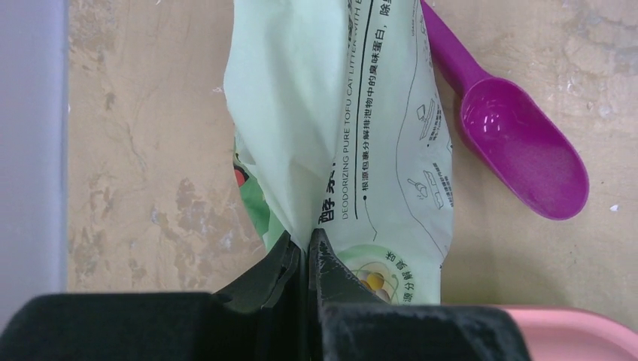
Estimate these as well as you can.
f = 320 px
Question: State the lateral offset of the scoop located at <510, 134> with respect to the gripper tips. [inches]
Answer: 6.5 right

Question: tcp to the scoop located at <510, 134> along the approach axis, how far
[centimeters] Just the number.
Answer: 13.2

